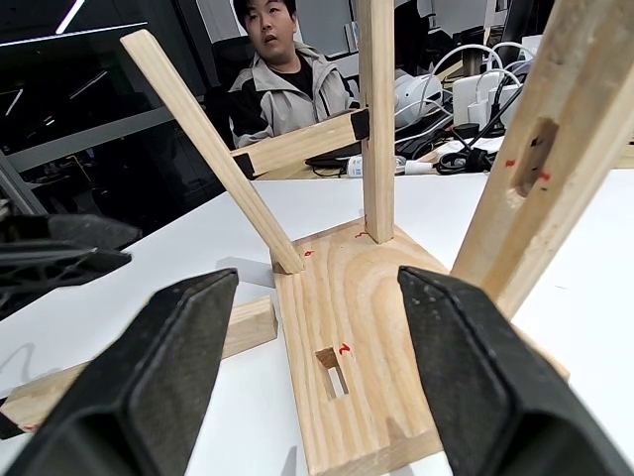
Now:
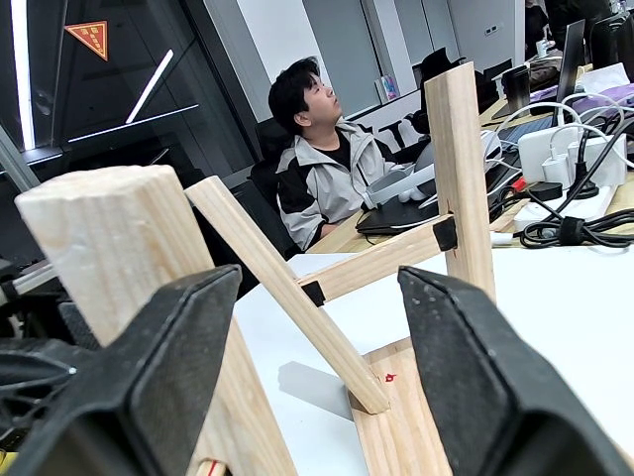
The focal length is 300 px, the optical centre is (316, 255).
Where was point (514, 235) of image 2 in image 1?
[434, 165]
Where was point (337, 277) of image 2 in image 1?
[266, 152]
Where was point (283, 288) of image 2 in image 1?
[215, 151]
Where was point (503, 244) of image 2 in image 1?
[423, 172]
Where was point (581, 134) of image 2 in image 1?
[501, 79]
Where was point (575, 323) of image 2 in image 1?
[457, 221]
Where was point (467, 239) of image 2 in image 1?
[376, 127]
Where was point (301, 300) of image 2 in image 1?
[231, 165]
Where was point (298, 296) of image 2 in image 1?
[229, 161]
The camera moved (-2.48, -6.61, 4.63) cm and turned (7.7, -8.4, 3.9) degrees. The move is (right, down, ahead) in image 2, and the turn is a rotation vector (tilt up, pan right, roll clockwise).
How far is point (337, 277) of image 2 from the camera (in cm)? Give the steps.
Match in image 1: (266, 152)
Lens distortion: small
Corrected for the turn = (266, 152) rotated by (-7.7, 8.4, -3.9) degrees = (306, 198)
Shift in y = 198 - 277 = -79 px
Pixels from centre = 198 - 255 = -57 px
Depth = (focal length * move down - pixels from centre * move ahead) / shift = (300 * (-6.61) - (-57) * 4.63) / (-79) = (-1983 - (-263.91)) / (-79) = -1719.09 / (-79) = 21.8 cm
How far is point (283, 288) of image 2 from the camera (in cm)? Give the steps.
Match in image 1: (215, 151)
Lens distortion: small
Corrected for the turn = (215, 151) rotated by (-7.7, 8.4, -3.9) degrees = (260, 202)
Shift in y = 202 - 288 = -86 px
Pixels from centre = 202 - 255 = -53 px
Depth = (focal length * move down - pixels from centre * move ahead) / shift = (300 * (-6.61) - (-53) * 4.63) / (-86) = (-1983 - (-245.39)) / (-86) = -1737.61 / (-86) = 20.2 cm
